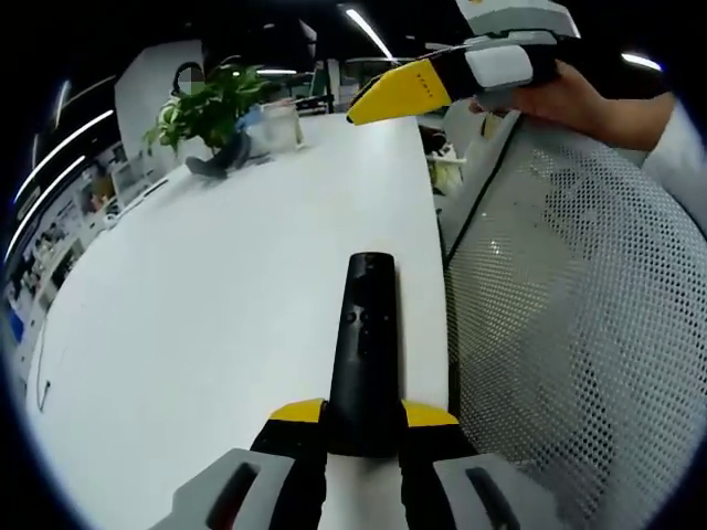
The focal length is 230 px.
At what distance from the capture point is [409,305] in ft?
0.582

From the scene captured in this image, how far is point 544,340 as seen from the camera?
4.30 inches

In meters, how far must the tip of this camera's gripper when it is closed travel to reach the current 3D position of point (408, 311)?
0.066

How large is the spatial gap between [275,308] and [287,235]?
0.101 meters

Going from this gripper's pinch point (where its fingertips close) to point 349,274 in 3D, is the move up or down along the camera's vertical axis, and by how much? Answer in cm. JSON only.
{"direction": "up", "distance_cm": 5.6}

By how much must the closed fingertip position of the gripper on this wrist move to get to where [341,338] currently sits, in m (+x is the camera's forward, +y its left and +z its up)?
(0.009, 0.011, 0.018)

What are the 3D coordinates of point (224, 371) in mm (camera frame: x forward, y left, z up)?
(141, 104, -66)

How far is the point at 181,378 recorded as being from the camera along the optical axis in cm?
13.3

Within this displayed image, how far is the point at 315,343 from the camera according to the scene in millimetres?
158

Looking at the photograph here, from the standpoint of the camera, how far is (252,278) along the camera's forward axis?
0.671 ft

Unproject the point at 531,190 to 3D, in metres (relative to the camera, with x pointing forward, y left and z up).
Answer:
(0.138, -0.130, 0.072)

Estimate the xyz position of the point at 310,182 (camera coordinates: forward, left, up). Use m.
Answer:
(0.347, 0.088, 0.161)

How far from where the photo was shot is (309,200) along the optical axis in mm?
303

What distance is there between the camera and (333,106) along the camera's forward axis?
1334mm

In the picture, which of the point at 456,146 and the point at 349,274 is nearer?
the point at 349,274

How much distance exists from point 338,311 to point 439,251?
114 mm

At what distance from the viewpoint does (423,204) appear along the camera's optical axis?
28.1 centimetres

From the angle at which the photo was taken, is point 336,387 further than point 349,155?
No

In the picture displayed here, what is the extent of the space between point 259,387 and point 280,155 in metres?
0.550

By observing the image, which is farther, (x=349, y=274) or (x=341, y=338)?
(x=349, y=274)

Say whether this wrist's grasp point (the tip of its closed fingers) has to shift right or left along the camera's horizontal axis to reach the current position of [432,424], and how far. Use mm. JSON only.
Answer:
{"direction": "right", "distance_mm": 30}

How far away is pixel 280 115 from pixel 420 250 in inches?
19.58

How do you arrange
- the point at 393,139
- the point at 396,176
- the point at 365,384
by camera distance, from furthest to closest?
the point at 393,139
the point at 396,176
the point at 365,384

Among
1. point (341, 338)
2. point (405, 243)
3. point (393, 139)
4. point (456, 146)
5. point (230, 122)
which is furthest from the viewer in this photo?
point (456, 146)

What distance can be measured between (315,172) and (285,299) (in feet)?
0.942

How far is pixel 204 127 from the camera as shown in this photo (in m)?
0.386

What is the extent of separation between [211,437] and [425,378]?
6.00 inches
